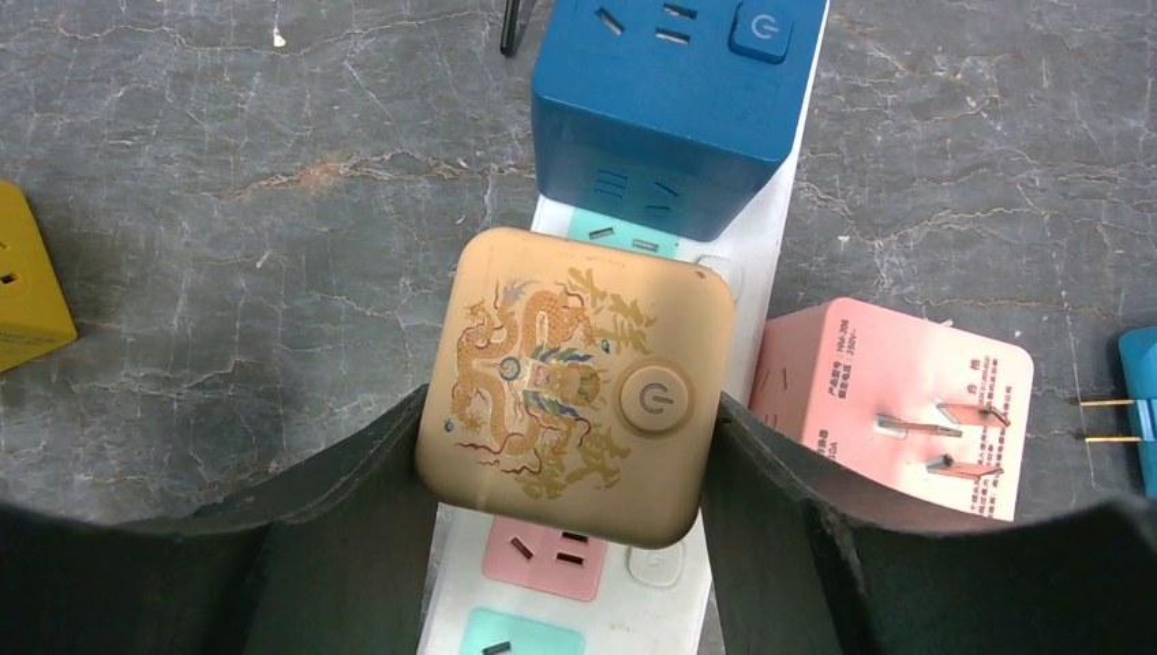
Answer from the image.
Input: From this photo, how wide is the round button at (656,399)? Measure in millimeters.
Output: Approx. 13 mm
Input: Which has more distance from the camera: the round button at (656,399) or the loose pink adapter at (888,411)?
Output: The loose pink adapter
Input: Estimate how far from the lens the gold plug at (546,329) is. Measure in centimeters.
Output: Approx. 11.1 cm
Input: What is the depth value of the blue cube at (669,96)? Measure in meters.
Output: Approx. 0.126 m
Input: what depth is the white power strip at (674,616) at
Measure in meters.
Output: Approx. 0.168 m
